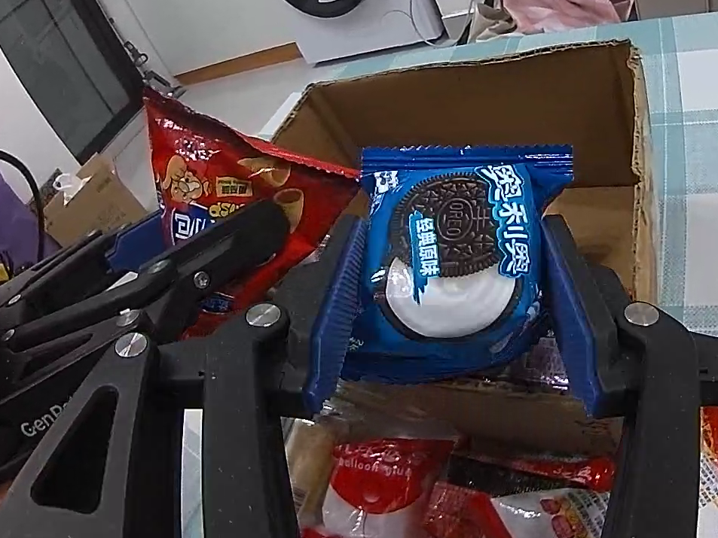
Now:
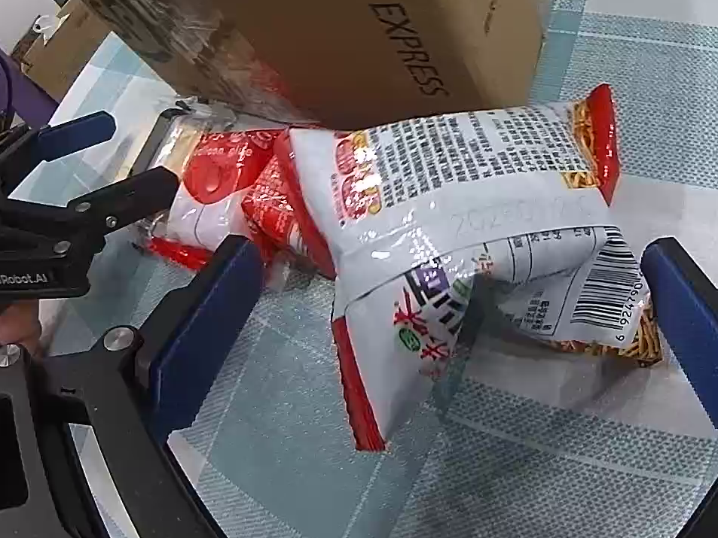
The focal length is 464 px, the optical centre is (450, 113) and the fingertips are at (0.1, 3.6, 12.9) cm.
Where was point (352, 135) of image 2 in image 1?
[561, 511]
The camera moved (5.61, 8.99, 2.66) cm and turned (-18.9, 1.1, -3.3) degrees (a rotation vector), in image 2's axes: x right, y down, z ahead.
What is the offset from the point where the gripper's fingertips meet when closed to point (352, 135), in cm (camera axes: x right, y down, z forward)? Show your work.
Same point in image 1: (561, 511)
Lens distortion: too large to triangulate
Depth: about 12.8 cm
Right of the camera = (x - centre x) * depth / focal length = (352 - 450) * 12.8 / 464 = -2.7 cm
Down from the camera = (y - centre y) * depth / focal length = (135 - 113) * 12.8 / 464 = 0.6 cm
From the fingertips = (right, down, depth) - fingertips = (-2.7, 0.6, 12.8) - (0.1, 3.6, 12.9) = (-2.8, -3.0, -0.1) cm
Is that point where the fingertips would close? no
